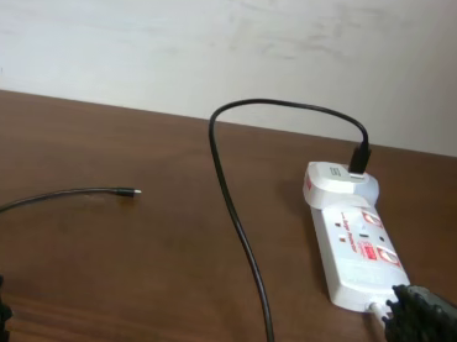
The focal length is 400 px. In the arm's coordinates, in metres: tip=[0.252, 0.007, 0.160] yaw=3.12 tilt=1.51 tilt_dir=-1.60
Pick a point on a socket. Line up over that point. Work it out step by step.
Socket: pixel (358, 245)
Going straight down, the gripper lands: below the image
Error right in the image: about 0.156 m
Error up in the image: about 0.209 m
Image right, in the arm's axes = (cos(yaw), sin(yaw)) = (cos(3.12), sin(3.12)) = (-1.000, 0.022)
Image up, in the arm's axes = (-sin(yaw), cos(yaw)) = (-0.022, -1.000)
Move = error right * image right + error up * image up = 0.156 * (-1.000, 0.022) + 0.209 * (-0.022, -1.000) = (-0.161, -0.206) m
New position = tip + move = (0.252, 0.007) + (-0.161, -0.206) = (0.091, -0.199) m
Distance to move = sqrt((-0.161)^2 + (-0.206)^2) = 0.261 m
Lined up to begin with (within 0.02 m)? 0.261 >= 0.02, so no
